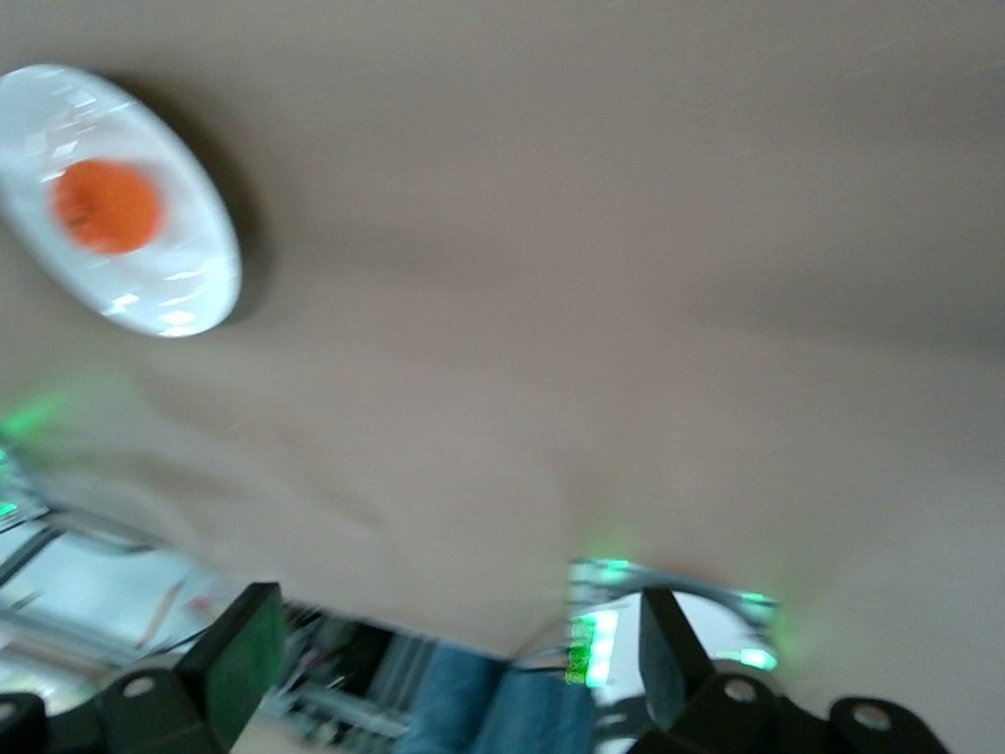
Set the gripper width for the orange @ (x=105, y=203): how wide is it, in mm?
89 mm
